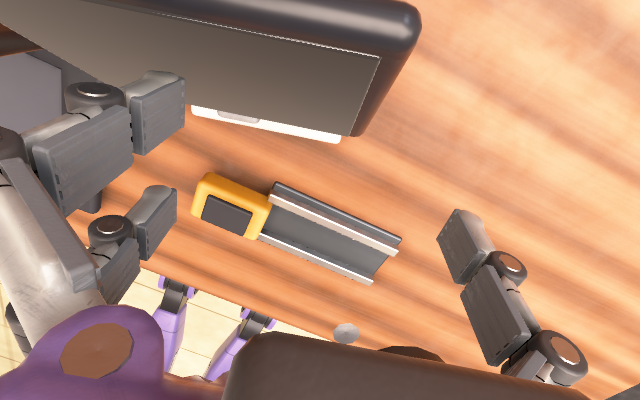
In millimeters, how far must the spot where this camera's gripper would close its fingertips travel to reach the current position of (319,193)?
139

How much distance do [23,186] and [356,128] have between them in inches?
4.79

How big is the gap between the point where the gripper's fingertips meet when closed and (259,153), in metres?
0.14

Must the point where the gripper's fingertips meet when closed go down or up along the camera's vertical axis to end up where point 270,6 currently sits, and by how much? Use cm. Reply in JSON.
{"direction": "up", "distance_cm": 4.0}

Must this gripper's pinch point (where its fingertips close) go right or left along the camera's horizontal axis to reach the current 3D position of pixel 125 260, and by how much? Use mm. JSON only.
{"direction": "left", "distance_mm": 70}

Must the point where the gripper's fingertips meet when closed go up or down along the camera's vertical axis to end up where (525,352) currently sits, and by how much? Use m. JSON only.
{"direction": "down", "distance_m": 0.052}

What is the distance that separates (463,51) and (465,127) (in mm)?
54

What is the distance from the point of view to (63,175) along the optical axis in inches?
3.02

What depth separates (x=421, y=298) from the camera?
35.1cm

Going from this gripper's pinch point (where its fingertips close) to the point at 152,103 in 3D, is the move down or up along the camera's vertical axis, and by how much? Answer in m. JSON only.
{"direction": "up", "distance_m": 0.027}

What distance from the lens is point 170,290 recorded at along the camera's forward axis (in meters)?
0.80

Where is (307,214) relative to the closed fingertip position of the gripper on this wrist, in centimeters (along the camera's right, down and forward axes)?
(-1.0, 1.7, 13.6)

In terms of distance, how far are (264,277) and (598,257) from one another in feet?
1.05

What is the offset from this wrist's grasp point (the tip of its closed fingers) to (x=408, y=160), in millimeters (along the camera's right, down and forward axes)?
(73, -28, 112)

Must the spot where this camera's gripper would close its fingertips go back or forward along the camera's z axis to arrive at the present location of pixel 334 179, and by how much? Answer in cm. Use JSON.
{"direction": "forward", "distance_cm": 13.0}

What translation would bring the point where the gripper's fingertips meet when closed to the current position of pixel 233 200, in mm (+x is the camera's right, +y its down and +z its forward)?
(-71, 4, 120)

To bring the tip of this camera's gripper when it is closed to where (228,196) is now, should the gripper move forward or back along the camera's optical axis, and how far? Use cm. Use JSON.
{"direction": "forward", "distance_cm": 11.9}

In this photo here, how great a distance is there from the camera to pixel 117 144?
0.09 metres

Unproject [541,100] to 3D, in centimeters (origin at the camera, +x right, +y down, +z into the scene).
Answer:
(15.5, -7.0, 23.1)

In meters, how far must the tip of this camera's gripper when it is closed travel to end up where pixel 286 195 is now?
0.14
